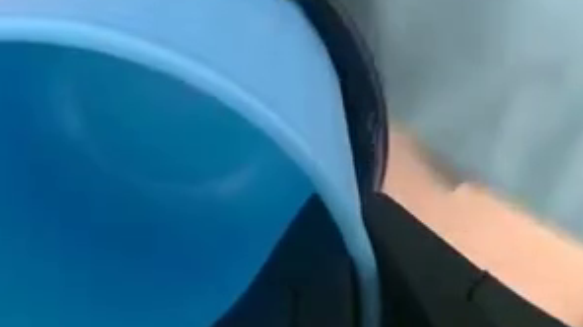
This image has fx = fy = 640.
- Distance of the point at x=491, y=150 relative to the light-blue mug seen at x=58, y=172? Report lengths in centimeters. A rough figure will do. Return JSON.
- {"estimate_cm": 14}
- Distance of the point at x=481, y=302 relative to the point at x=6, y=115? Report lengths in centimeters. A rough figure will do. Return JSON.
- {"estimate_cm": 12}
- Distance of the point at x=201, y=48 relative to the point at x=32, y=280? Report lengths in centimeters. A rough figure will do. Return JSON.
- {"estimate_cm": 8}
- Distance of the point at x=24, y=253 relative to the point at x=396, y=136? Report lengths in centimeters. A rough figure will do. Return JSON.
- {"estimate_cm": 15}
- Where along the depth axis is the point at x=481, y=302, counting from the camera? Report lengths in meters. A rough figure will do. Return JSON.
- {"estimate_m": 0.07}
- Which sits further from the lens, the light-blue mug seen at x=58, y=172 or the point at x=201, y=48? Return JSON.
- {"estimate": "light-blue mug seen at x=58, y=172"}
